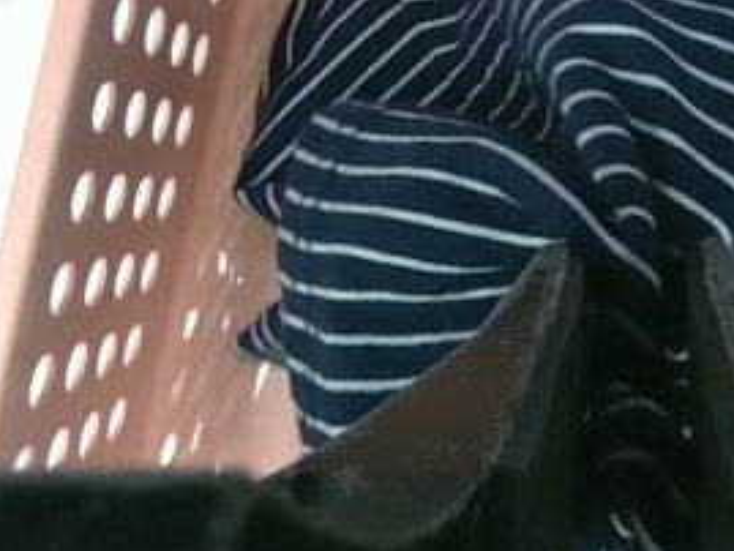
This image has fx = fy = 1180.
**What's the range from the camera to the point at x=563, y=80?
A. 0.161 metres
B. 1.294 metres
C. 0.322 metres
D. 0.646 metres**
A. 0.161 metres

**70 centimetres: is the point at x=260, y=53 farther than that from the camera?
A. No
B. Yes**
A. No

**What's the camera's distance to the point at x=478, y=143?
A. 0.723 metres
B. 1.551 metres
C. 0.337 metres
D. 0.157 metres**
D. 0.157 metres

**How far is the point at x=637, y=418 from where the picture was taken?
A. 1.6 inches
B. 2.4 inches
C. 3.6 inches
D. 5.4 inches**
D. 5.4 inches

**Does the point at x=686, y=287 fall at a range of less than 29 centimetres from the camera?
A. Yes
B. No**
A. Yes

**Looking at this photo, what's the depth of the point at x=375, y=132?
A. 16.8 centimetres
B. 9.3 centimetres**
A. 16.8 centimetres

